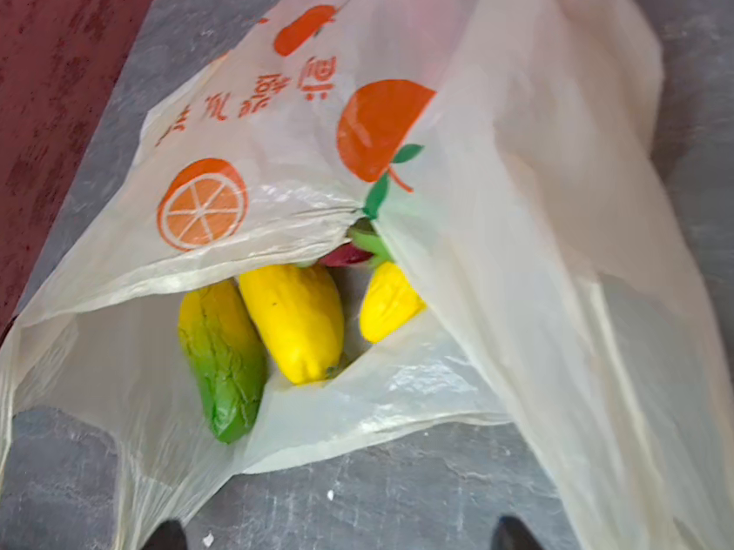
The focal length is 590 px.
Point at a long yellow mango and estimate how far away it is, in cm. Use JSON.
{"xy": [289, 297], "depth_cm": 35.5}
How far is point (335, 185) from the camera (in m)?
0.29
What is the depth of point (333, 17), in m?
0.34
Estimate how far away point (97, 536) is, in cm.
45.6
